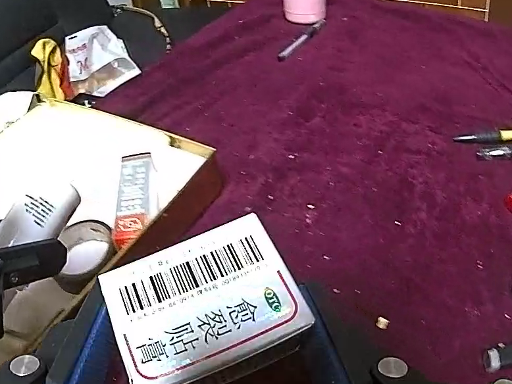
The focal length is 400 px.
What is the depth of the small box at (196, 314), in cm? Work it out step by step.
True size ≈ 4.6 cm
Edge pixels: (118, 346), (292, 276)
Size in pixels = √((292 - 118)² + (346 - 276)²) = 188 px
Depth = focal length × true size / size in pixels = 400 × 4.6 / 188 = 9.8 cm
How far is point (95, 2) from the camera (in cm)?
139.6
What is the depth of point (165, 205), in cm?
27.5
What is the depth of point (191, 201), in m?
0.303
